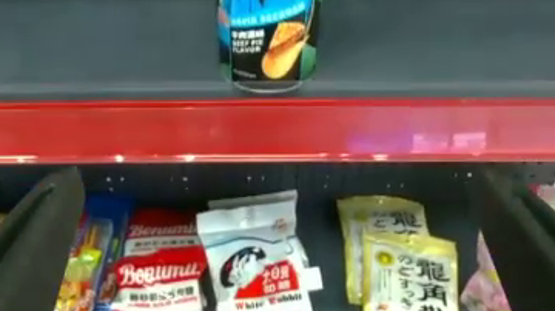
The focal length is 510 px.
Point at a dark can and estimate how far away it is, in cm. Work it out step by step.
Location: (273, 2)
Edge pixels: (218, 9), (319, 9)
Apparent size = 319 − 218 = 101 px
Physical size ≈ 5.8 cm
Depth = focal length × physical size / apparent size = 510 × 5.8 / 101 = 29.3 cm
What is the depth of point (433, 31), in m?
0.370
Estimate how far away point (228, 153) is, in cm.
32.9
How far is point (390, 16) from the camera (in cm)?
38.7
